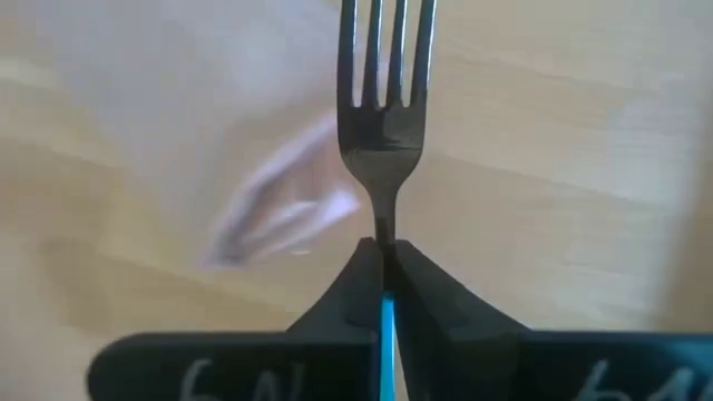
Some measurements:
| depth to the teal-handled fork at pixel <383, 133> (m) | 0.11 |
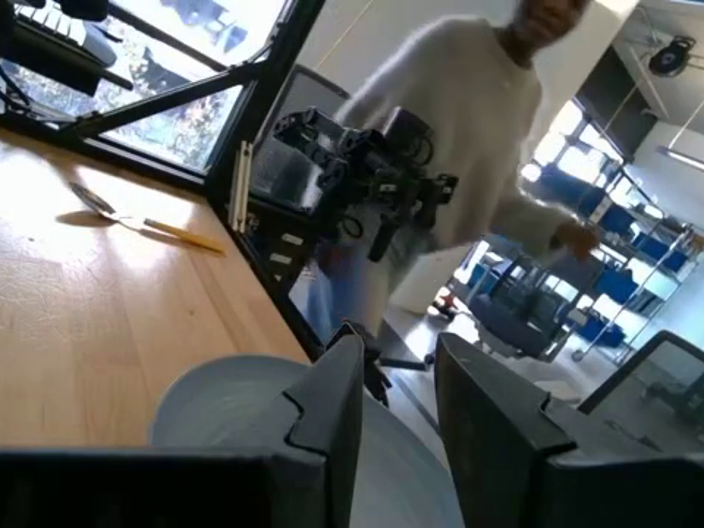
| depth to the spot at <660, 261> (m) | 4.72 |
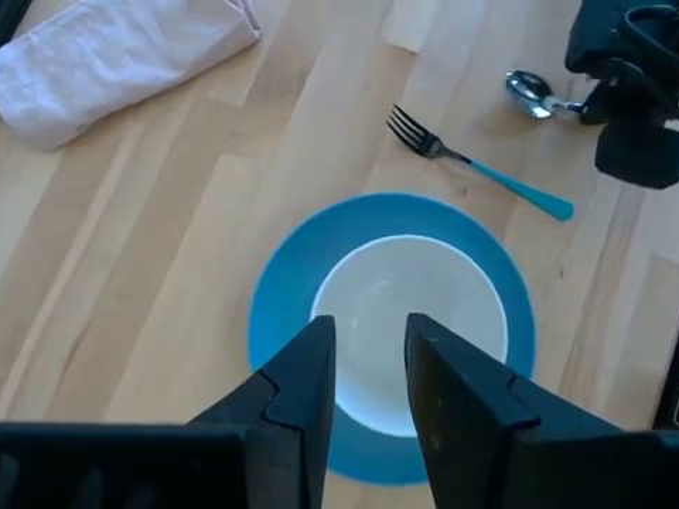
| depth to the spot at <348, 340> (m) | 0.41 |
